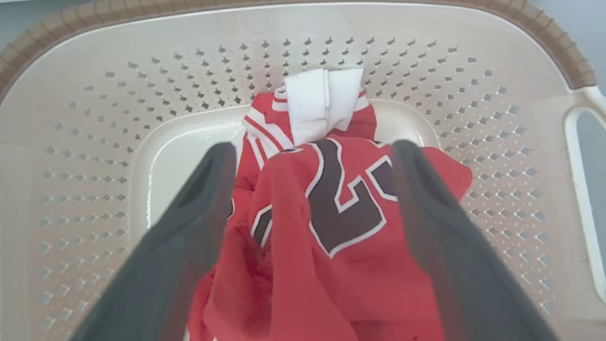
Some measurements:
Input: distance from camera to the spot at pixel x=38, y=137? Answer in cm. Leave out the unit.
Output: 21.1
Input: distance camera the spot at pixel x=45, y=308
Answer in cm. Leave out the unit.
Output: 21.9
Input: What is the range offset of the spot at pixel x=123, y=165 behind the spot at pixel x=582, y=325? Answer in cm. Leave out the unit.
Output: 10.2
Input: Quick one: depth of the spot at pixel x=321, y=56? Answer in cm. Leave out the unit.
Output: 24.5
